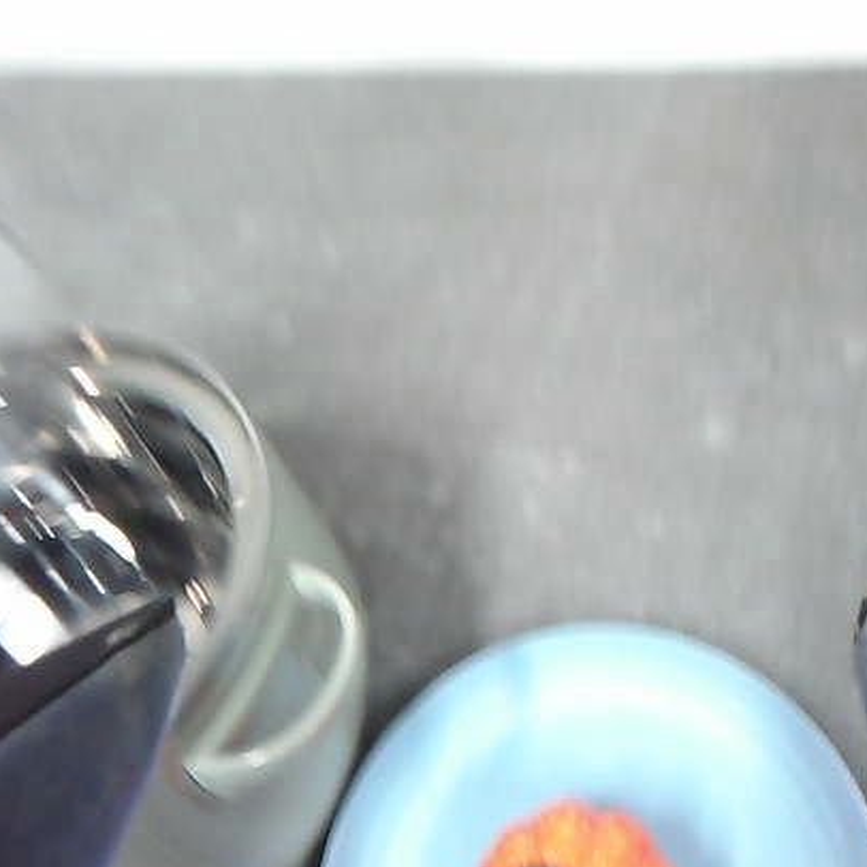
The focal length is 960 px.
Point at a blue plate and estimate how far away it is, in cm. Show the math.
Pixel: (637, 718)
Edge pixels: (353, 787), (855, 787)
Size in pixels = 855 - 353 = 502 px
Actual size ≈ 18.8 cm
Distance = focal length * actual size / size in pixels = 960 * 18.8 / 502 = 36.0 cm
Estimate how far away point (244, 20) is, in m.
0.803
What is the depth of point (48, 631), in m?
0.445
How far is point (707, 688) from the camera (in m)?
0.387
